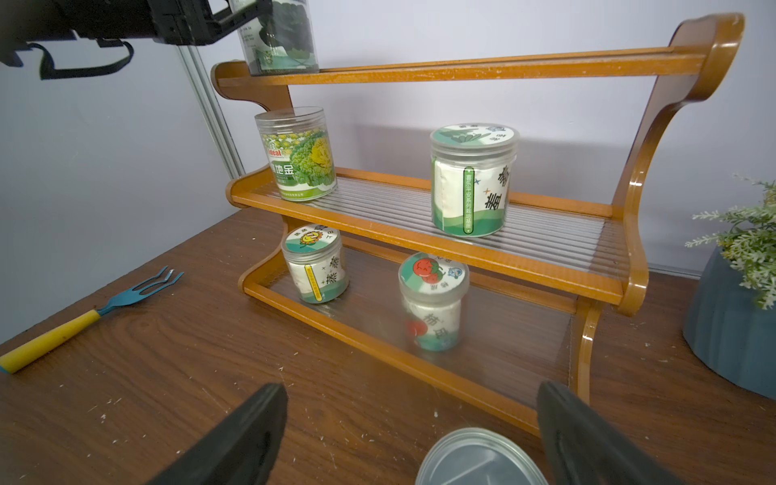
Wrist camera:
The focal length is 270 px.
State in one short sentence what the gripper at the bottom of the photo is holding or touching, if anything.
The gripper does not appear to be holding anything.
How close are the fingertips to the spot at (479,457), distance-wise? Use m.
0.102 m
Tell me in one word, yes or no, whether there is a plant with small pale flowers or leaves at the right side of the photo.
Yes
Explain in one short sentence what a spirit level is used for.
A spirit level is used to check whether a surface is perfectly horizontal or vertical.
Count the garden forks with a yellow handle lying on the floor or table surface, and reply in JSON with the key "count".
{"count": 1}
